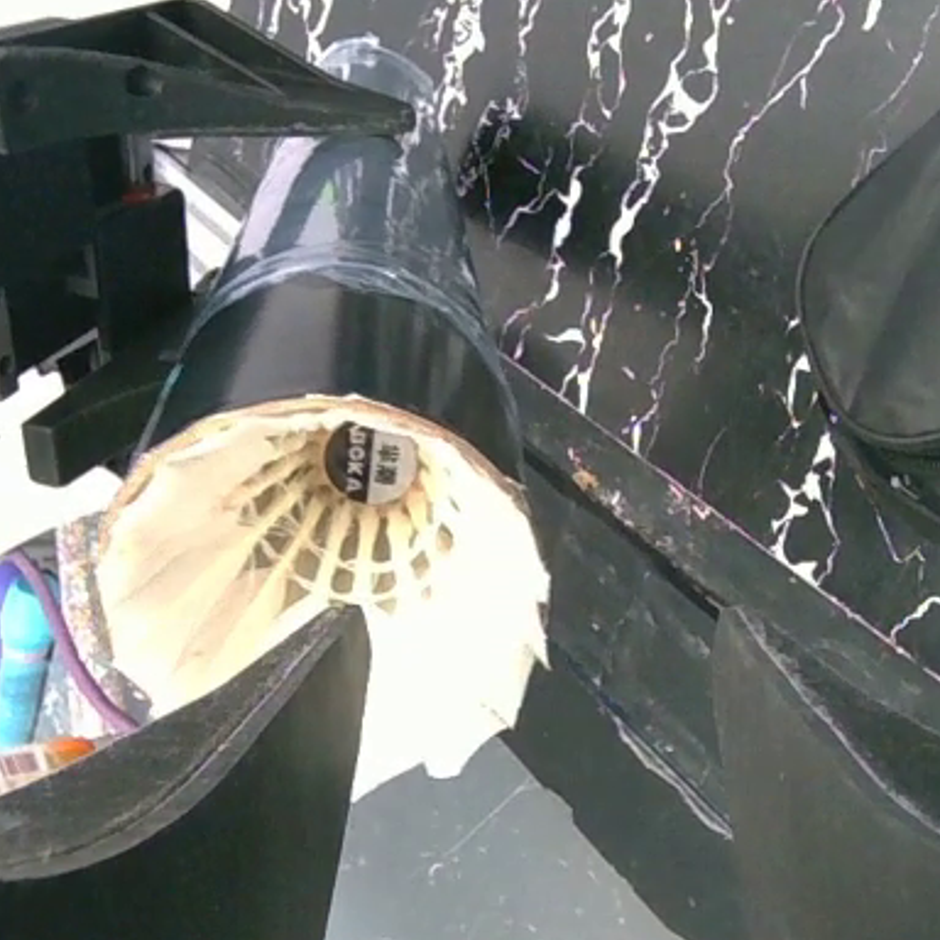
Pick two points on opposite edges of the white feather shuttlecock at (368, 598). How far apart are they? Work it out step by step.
True size ≈ 6.5 cm
Edge pixels: (117, 497), (535, 665)
Size in pixels = sqrt((535 - 117)^2 + (665 - 497)^2) = 450 px
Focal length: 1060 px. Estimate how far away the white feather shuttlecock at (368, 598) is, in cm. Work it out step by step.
Depth = focal length * true size / size in pixels = 1060 * 6.5 / 450 = 15.3 cm
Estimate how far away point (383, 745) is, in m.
0.167
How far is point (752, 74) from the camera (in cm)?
38.7
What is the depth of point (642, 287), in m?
0.427
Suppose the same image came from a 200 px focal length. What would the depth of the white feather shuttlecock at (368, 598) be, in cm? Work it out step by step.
Depth = focal length * true size / size in pixels = 200 * 6.5 / 450 = 2.9 cm
